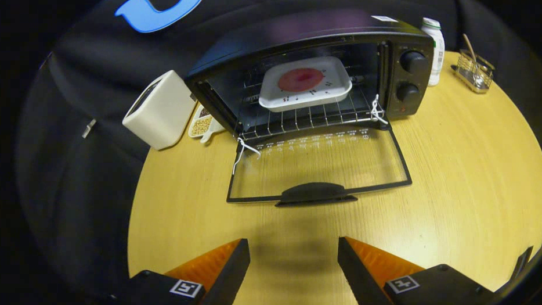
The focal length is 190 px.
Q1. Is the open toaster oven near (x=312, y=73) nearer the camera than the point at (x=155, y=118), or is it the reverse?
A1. the open toaster oven near (x=312, y=73)

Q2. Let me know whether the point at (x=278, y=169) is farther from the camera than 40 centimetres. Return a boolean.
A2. false

